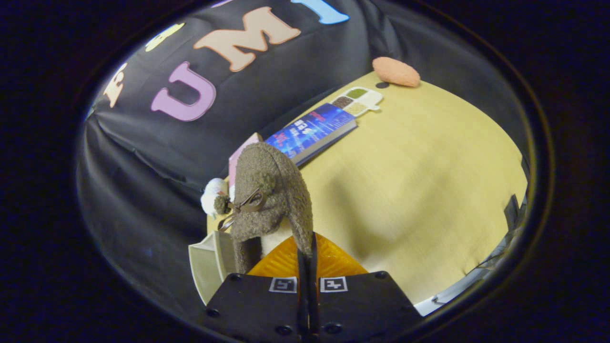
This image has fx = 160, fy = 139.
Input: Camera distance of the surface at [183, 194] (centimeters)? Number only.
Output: 70.4
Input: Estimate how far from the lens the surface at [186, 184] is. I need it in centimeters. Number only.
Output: 75.1
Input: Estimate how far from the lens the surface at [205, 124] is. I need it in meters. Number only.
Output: 0.607
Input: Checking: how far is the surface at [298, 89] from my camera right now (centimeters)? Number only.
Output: 64.2
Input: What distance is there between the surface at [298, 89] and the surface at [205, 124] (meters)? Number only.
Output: 0.497
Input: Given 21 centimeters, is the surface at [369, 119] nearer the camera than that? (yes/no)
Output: no
